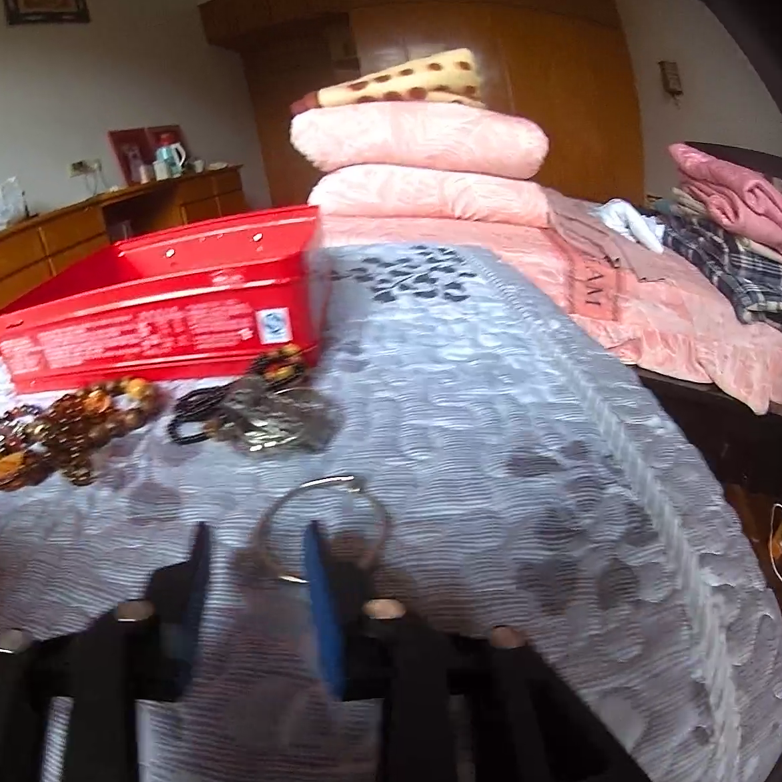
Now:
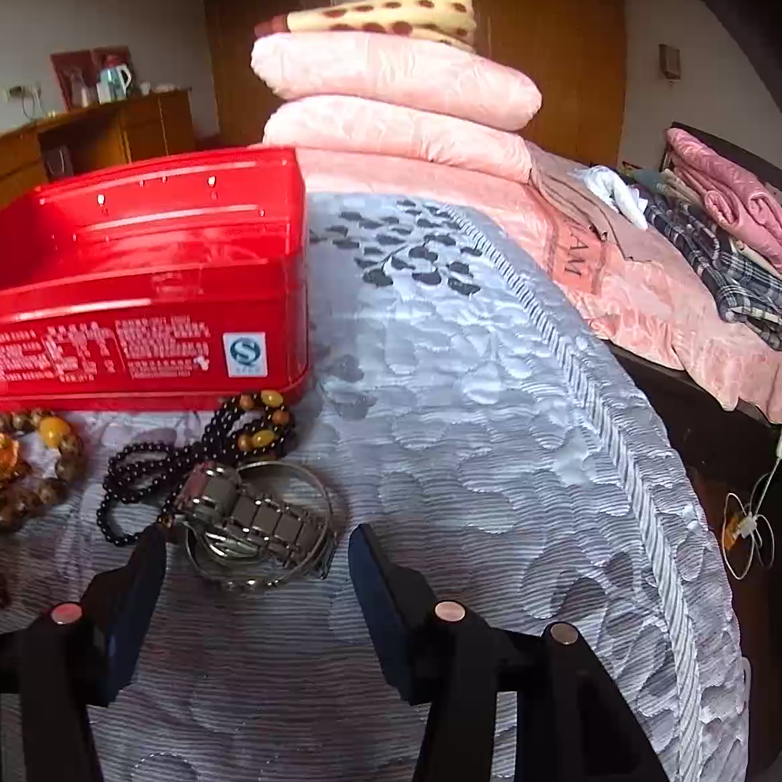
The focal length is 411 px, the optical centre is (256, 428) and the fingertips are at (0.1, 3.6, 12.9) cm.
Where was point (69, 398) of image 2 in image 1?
[151, 367]
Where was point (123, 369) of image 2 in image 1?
[191, 342]
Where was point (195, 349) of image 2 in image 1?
[241, 324]
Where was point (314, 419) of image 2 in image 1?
[325, 374]
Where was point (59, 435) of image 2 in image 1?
[142, 387]
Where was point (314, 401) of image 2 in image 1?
[326, 365]
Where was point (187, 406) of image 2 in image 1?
[236, 369]
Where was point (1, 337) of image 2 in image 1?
[105, 321]
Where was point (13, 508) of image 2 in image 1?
[103, 426]
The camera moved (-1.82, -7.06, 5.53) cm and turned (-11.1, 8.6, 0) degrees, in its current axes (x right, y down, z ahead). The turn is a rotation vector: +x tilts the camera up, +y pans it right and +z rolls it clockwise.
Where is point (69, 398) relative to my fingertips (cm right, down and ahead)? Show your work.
Same point in image 1: (151, 367)
Lens distortion: small
Corrected for the turn = (151, 367) rotated by (11.1, -8.6, 0) degrees = (75, 276)
Disparity in y = 276 - 398 = -122 px
Pixels from centre = 276 - 428 = -152 px
Depth = (focal length * move down - pixels from centre * move ahead) / disparity = (411 * (-7.06) - (-152) * 5.53) / (-122) = (-2901.66 - (-840.56)) / (-122) = -2061.1 / (-122) = 16.9 cm
Right of the camera ≈ -8.3 cm
Down from the camera ≈ -1.4 cm
From the fingertips = (right, down, depth) - fingertips = (-8.3, -1.4, 16.9) - (0.1, 3.6, 12.9) = (-8.4, -5.0, 4.0) cm
Is that point where the fingertips would close? no
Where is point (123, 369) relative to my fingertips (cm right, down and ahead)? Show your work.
Same point in image 1: (191, 342)
Lens distortion: small
Corrected for the turn = (191, 342) rotated by (11.1, -8.6, 0) degrees = (119, 249)
Disparity in y = 249 - 369 = -120 px
Pixels from centre = 249 - 428 = -179 px
Depth = (focal length * move down - pixels from centre * move ahead) / disparity = (411 * (-7.06) - (-179) * 5.53) / (-120) = (-2901.66 - (-989.87)) / (-120) = -1911.79 / (-120) = 15.9 cm
Right of the camera ≈ -5.4 cm
Down from the camera ≈ -2.4 cm
From the fingertips = (right, down, depth) - fingertips = (-5.4, -2.4, 15.9) - (0.1, 3.6, 12.9) = (-5.5, -6.0, 3.0) cm
Is that point where the fingertips would close? no
